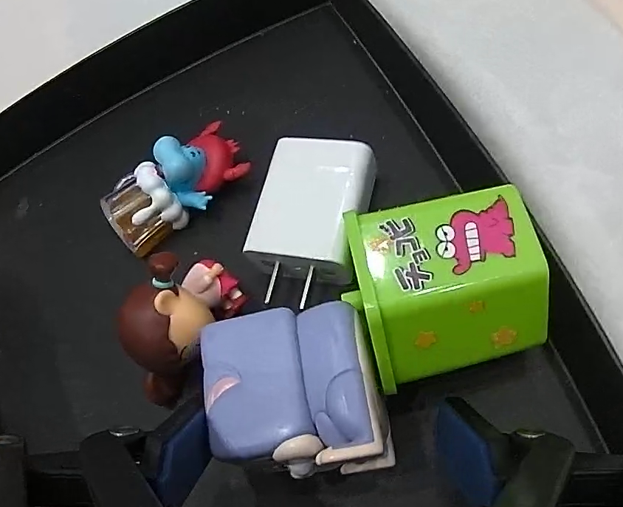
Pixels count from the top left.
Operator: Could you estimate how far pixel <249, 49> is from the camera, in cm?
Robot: 25.5 centimetres
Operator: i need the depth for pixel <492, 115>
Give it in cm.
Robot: 19.9 centimetres
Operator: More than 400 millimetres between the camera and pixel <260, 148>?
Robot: no
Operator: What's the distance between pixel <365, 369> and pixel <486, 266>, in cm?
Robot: 4.0 centimetres
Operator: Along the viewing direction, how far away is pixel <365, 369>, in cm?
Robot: 12.9 centimetres
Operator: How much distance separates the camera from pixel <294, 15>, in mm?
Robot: 258 millimetres
